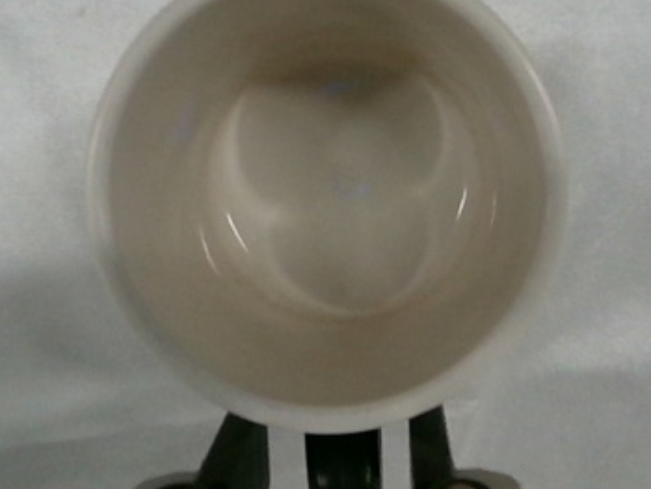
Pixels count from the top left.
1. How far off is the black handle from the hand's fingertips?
0.009m
